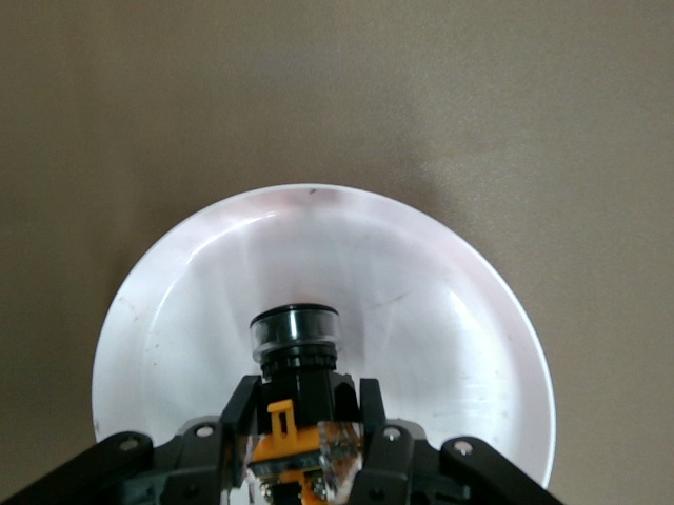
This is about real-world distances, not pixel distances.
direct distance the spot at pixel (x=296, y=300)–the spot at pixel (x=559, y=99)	13.2 cm.
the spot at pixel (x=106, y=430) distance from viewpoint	17.6 cm.
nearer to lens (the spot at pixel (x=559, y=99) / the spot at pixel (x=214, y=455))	The spot at pixel (x=214, y=455).
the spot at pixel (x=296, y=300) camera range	17.3 cm.
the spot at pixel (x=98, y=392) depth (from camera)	17.4 cm.
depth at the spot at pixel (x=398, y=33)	16.1 cm.
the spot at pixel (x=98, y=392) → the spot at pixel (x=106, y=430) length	1.7 cm.
